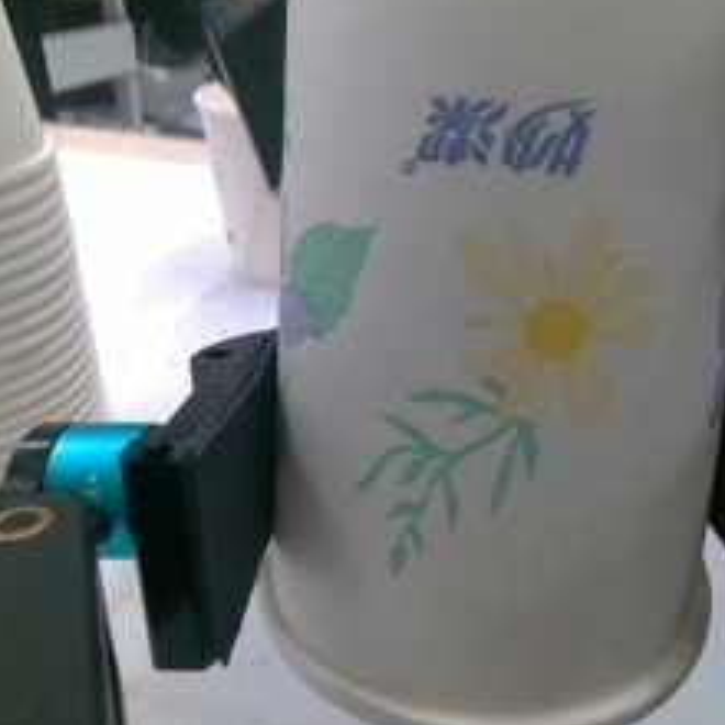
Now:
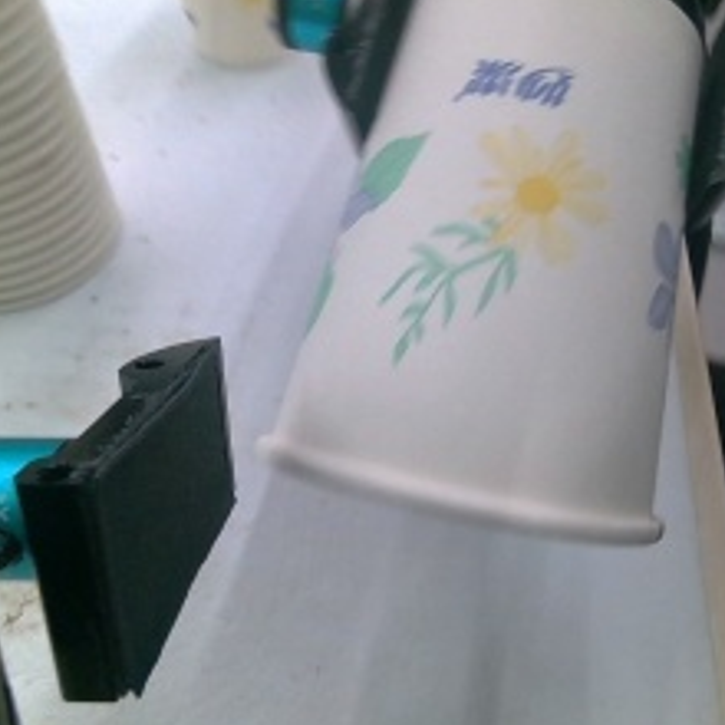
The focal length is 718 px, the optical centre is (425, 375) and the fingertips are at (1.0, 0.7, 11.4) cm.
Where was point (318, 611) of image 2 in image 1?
out of view
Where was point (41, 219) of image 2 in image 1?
[14, 414]
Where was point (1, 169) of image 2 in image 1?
out of view
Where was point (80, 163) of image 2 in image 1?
[72, 358]
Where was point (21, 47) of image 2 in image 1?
[27, 232]
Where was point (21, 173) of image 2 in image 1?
[1, 362]
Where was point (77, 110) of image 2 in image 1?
[79, 303]
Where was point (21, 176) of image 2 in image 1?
[1, 365]
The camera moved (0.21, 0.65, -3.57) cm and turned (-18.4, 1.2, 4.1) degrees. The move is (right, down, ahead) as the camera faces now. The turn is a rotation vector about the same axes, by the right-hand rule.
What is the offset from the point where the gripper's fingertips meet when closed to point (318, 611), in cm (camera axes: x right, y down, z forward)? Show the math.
Match in image 1: out of view, so can't triangulate
Depth by eye ≈ 18.2 cm
Right of the camera = (x - centre x) × depth / focal length = (318 - 425) × 18.2 / 718 = -2.7 cm
Down from the camera = (y - centre y) × depth / focal length = (611 - 375) × 18.2 / 718 = 6.0 cm
Offset = (right, down, depth) - fingertips = (-2.7, 6.0, 18.2) - (1.0, 0.7, 11.4) = (-3.7, 5.3, 6.8) cm
Would closing now pinch that exact spot? no
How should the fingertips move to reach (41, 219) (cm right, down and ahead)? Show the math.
Match in image 1: (14, 414)
Lens distortion: small
With the camera's turn undone = (14, 414) rotated by (18.4, -1.2, -4.1) degrees = (-23, 210)
Parallax in x = -23 - 41 = -64 px
Pixels from centre = -23 - 425 = -448 px
Depth = (focal length × move right - pixels from centre × move ahead) / parallax = (718 × 0.21 - (-448) × (-3.57)) / (-64) = (150.78 - 1599.36) / (-64) = -1448.58 / (-64) = 22.6 cm
Right of the camera ≈ -12.2 cm
Down from the camera ≈ -5.0 cm
Offset = (right, down, depth) - fingertips = (-12.2, -5.0, 22.6) - (1.0, 0.7, 11.4) = (-13.2, -5.7, 11.2) cm
Would closing now pinch that exact spot? no
